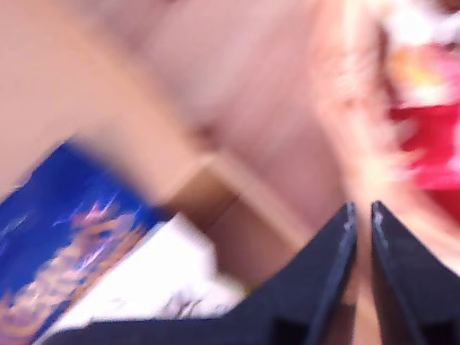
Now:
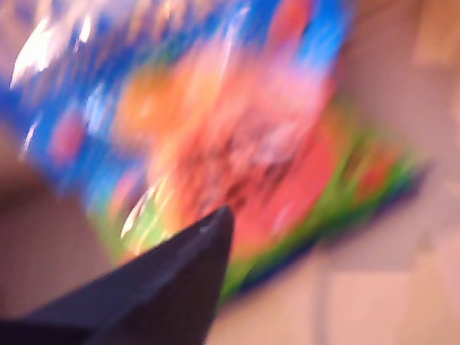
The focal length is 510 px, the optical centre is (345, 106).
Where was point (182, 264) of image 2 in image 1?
on the gripper
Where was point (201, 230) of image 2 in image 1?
on the gripper
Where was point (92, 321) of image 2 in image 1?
on the gripper
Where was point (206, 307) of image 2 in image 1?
on the gripper
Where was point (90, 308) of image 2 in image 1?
on the gripper
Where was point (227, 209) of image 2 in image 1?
on the gripper
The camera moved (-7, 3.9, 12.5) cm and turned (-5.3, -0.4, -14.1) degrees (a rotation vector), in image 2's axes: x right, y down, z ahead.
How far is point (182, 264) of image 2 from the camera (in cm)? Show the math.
In image 1: it moves with the camera, so can't triangulate
Depth ≈ 10.3 cm
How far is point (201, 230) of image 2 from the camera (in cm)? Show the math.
In image 1: it moves with the camera, so can't triangulate
Depth ≈ 11.6 cm
